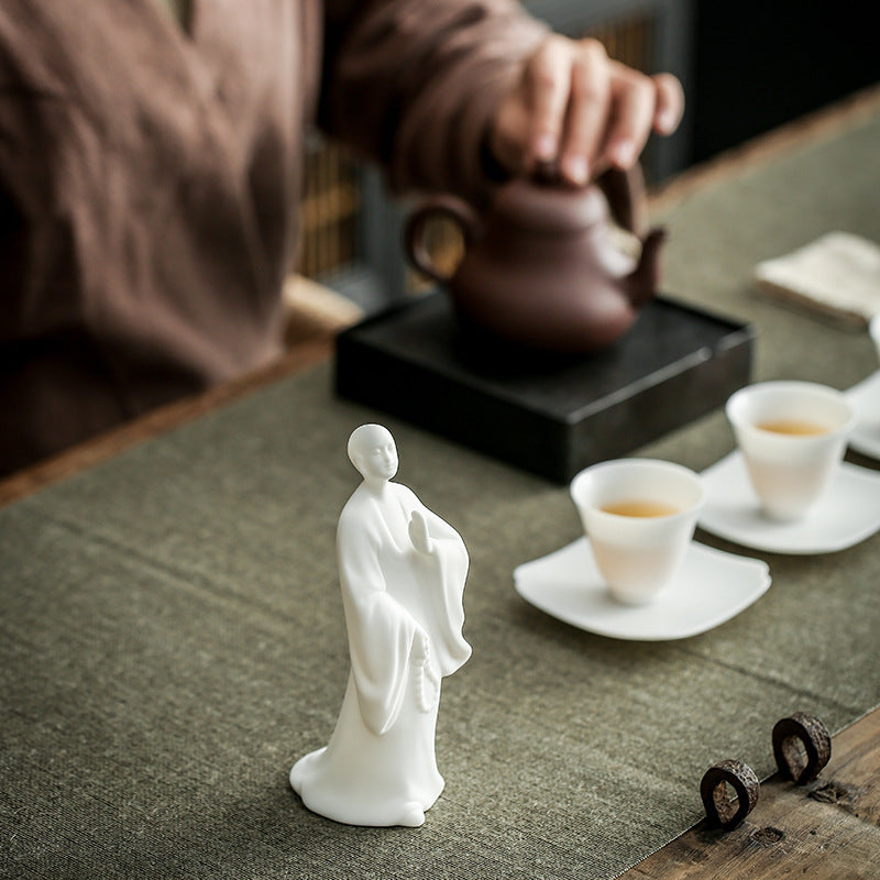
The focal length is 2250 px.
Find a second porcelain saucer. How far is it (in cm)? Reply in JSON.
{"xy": [657, 619], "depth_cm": 94.2}
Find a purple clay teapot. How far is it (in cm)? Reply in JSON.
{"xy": [547, 261], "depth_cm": 108.0}
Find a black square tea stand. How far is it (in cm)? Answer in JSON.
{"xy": [543, 386], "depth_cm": 109.0}
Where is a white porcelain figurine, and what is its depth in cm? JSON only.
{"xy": [389, 649], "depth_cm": 80.1}
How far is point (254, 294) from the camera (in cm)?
138.0
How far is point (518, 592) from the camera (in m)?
0.97
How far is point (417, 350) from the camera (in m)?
1.13
